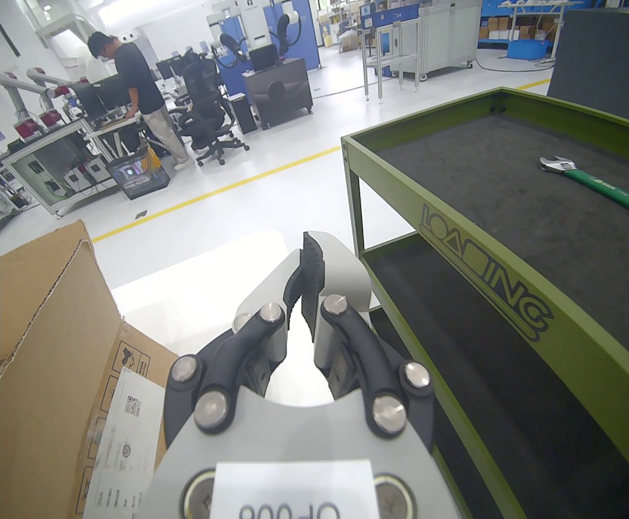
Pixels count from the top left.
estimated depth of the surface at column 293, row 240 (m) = 1.43
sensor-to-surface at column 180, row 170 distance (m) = 2.60
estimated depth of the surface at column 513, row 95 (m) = 0.41
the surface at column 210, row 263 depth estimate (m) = 0.51
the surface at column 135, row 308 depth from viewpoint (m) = 0.47
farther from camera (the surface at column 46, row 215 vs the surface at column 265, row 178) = surface at column 46, row 215
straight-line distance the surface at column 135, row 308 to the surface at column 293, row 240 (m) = 1.01
